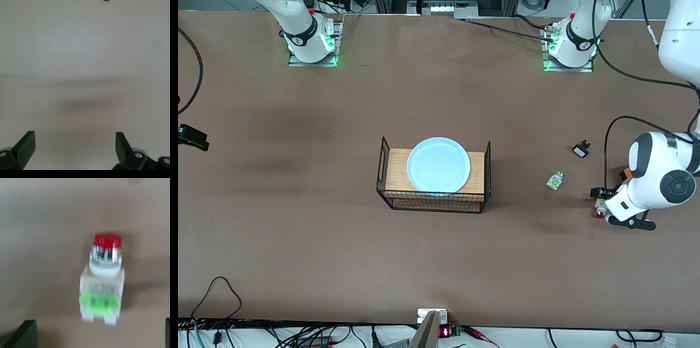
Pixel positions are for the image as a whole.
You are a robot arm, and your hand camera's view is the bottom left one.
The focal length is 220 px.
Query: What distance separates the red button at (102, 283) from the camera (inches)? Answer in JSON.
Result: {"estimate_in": 7.6}
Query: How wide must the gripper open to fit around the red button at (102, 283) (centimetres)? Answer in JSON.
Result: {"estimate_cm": 3.9}
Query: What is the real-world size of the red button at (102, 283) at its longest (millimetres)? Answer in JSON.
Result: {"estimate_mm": 82}
